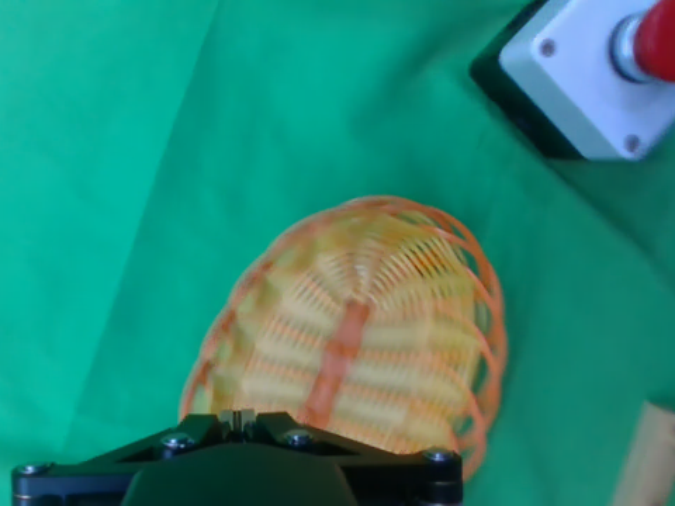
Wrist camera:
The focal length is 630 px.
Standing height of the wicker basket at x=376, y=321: 1.5 in.
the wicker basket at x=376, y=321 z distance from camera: 13.4 in.
